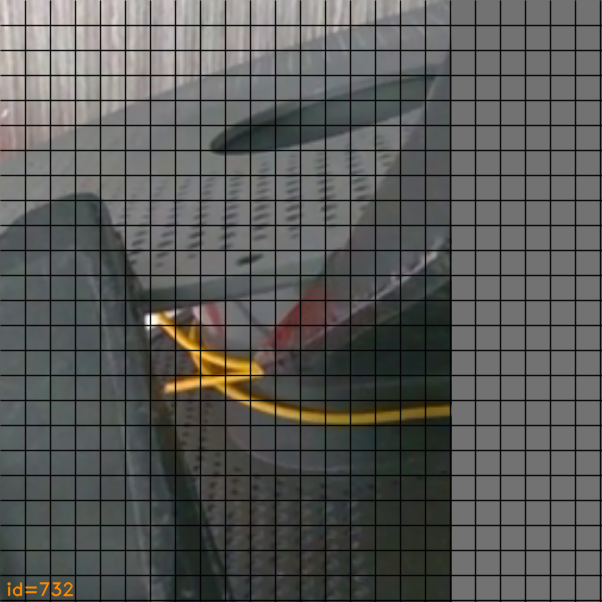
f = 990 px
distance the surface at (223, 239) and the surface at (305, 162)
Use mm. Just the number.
31
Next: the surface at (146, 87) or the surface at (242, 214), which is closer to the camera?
surface at (242, 214)
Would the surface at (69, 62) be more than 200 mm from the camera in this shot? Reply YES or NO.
YES.
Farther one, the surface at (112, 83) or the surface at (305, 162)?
surface at (112, 83)
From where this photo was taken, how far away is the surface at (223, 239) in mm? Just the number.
159
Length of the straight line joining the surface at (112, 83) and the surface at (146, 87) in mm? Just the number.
11
